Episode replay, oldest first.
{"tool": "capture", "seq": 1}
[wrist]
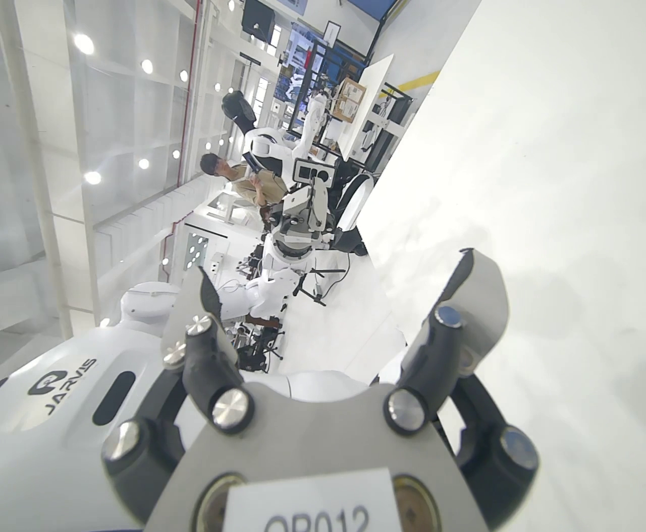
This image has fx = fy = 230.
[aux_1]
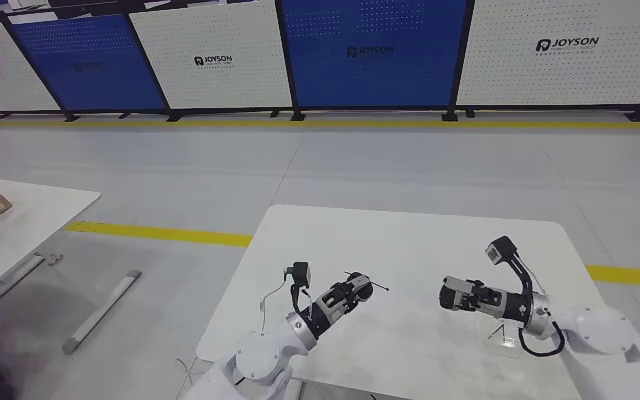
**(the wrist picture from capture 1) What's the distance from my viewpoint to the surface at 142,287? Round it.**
approx. 0.5 m

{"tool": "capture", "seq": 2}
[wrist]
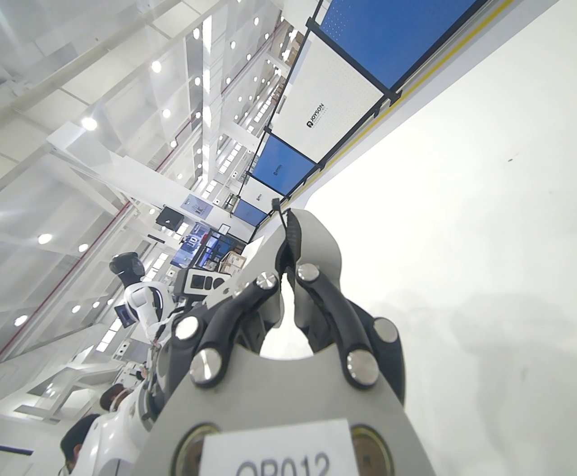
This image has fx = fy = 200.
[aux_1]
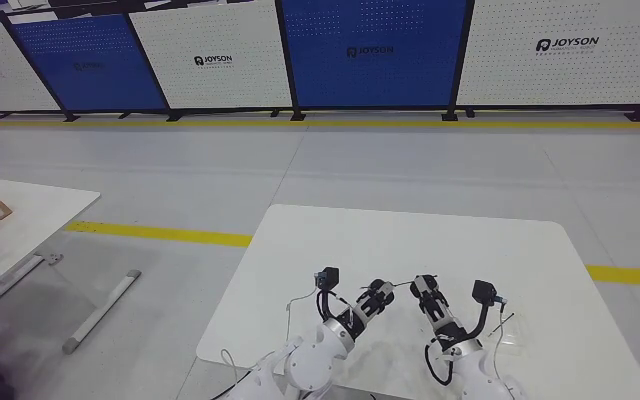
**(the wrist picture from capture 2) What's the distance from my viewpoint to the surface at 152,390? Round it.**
approx. 0.2 m

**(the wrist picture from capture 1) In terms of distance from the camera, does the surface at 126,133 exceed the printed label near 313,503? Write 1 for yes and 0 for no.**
1

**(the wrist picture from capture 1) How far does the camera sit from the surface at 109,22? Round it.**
approx. 2.6 m

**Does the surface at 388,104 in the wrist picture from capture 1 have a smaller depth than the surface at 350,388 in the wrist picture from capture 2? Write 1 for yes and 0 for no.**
0

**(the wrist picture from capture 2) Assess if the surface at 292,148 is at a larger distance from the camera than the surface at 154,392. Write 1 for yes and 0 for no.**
1

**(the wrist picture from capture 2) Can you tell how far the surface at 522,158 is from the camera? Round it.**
approx. 0.2 m

